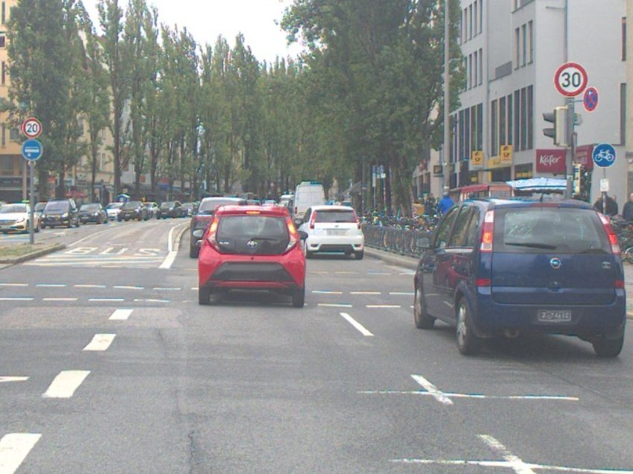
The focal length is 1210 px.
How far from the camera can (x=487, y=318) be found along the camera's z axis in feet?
39.4

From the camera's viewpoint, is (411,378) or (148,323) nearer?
(411,378)

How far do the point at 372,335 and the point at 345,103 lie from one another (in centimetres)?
5285

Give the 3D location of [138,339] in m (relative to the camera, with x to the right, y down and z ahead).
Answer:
(-1.94, 1.07, 13.05)

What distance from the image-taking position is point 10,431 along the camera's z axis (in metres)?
7.90

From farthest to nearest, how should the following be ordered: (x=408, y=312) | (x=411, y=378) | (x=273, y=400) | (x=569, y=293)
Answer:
(x=408, y=312)
(x=569, y=293)
(x=411, y=378)
(x=273, y=400)

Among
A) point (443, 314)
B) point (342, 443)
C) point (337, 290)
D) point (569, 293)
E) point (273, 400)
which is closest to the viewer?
point (342, 443)

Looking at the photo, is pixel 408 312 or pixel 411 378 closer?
pixel 411 378

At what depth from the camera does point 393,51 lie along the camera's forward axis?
201 ft

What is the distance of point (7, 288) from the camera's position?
66.5ft

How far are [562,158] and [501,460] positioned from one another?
6370 cm

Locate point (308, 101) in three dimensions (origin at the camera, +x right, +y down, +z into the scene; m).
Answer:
(-0.42, -7.08, 66.11)

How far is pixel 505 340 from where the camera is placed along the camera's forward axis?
489 inches

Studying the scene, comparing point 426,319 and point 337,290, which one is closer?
point 426,319

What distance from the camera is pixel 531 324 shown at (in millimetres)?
11852

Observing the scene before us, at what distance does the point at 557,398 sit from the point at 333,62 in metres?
58.3

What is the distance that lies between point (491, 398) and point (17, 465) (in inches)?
162

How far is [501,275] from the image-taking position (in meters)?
11.9

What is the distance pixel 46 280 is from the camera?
72.6ft

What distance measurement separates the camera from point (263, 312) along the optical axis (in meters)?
16.6

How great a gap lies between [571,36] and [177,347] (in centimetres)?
6019

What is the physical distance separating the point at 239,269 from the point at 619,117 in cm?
5565

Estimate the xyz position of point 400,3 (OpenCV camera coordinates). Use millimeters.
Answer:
(4291, -11440, 61901)
